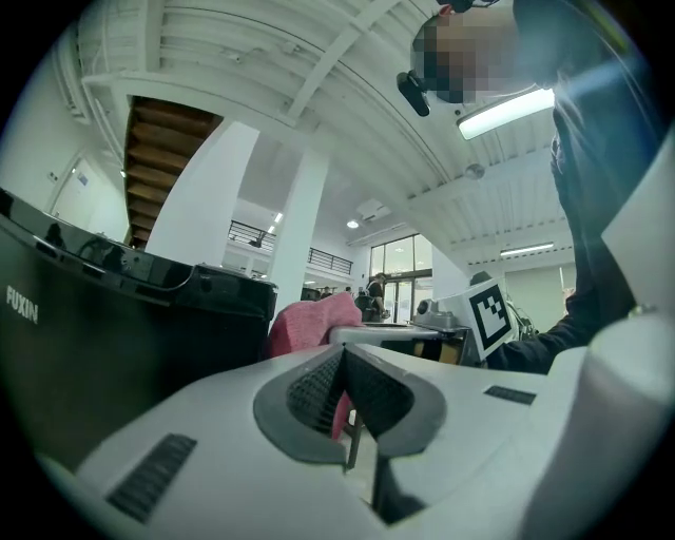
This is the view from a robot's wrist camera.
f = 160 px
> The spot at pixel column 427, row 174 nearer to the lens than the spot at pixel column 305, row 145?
No.
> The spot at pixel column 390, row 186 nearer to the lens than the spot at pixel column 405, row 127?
No.
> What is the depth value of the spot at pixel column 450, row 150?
~133 centimetres.
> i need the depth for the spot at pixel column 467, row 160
~137 centimetres.
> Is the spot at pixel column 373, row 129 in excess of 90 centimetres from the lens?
Yes.
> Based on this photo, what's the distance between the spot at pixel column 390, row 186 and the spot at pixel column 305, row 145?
~120 centimetres.
